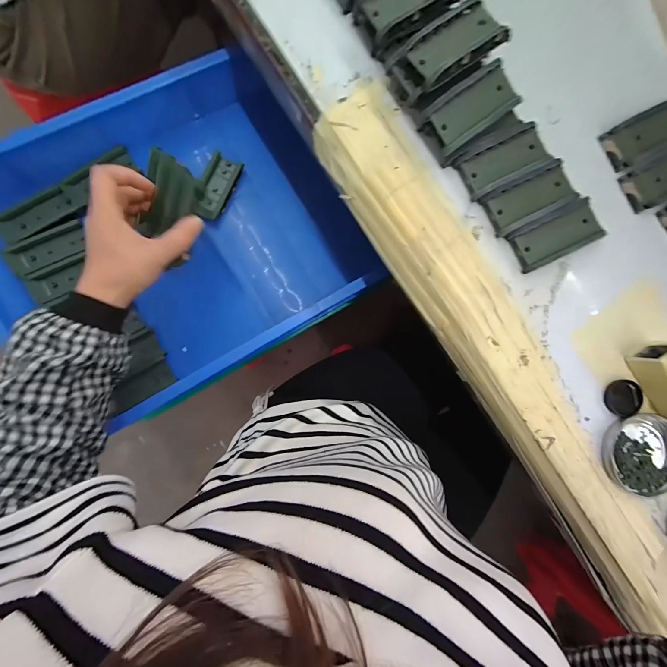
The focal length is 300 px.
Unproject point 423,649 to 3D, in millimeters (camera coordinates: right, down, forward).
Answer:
(42, 146, 137)

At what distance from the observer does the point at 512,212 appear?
286mm

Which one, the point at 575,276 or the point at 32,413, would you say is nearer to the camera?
the point at 32,413

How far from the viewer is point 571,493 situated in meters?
0.291

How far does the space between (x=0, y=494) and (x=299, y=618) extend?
0.782 ft

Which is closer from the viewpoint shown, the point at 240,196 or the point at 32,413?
the point at 32,413

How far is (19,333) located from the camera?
0.244 meters

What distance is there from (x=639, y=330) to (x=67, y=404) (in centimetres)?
55.5

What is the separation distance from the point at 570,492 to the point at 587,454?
0.133 ft

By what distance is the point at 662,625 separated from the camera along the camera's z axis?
0.280m

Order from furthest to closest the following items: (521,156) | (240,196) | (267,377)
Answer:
(267,377)
(240,196)
(521,156)

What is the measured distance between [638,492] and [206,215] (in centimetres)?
59.8

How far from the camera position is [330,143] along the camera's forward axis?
0.977 feet

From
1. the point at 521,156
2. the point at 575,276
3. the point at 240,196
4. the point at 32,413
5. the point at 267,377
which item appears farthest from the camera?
the point at 267,377

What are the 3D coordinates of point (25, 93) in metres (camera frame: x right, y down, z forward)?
(-0.555, -0.432, 0.534)

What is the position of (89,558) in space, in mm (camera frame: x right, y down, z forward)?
(-109, 100, 132)

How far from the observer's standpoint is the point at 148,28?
520mm

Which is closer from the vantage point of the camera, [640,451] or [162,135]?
[640,451]

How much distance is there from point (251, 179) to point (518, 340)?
0.426 meters

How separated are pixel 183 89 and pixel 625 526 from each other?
0.736m

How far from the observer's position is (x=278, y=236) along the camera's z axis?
1.504ft

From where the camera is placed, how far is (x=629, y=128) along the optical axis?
30.2cm

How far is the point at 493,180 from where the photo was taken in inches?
11.22
